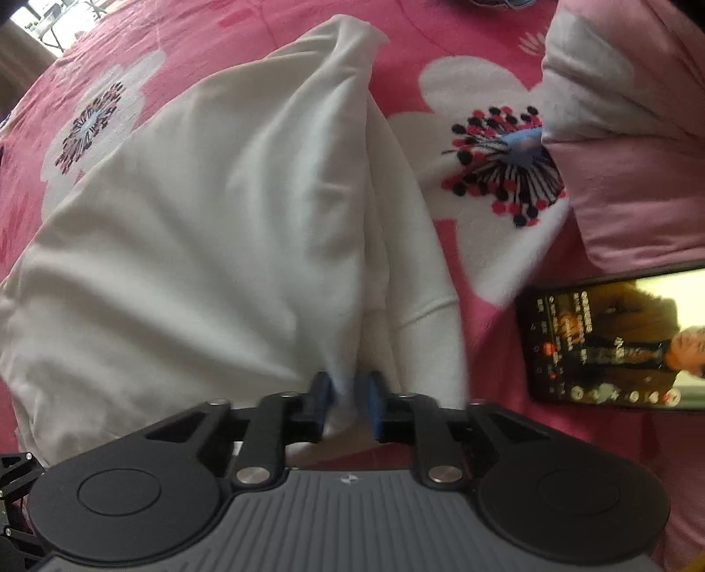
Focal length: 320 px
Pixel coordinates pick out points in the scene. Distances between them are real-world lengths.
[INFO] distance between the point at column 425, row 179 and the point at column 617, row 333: 5.8 in.
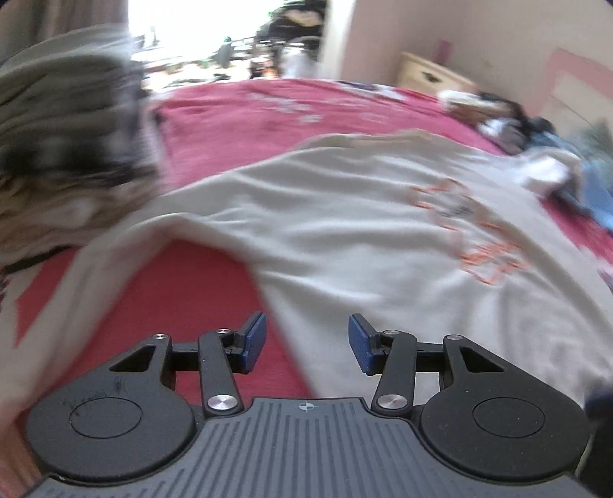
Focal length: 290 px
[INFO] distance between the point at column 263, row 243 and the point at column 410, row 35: 71.8 in.
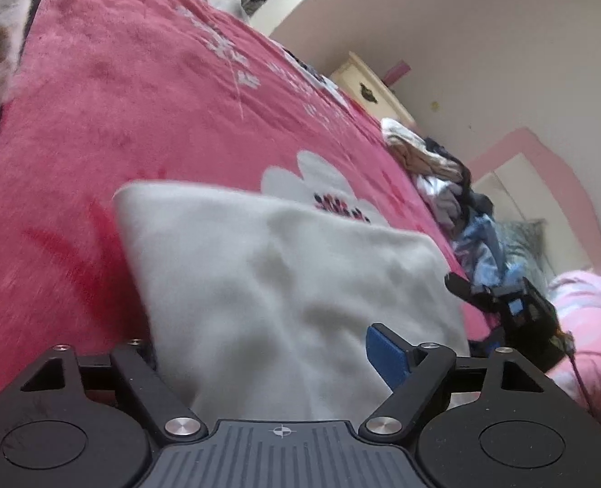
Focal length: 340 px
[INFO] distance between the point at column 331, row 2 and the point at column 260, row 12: 15.7 in.
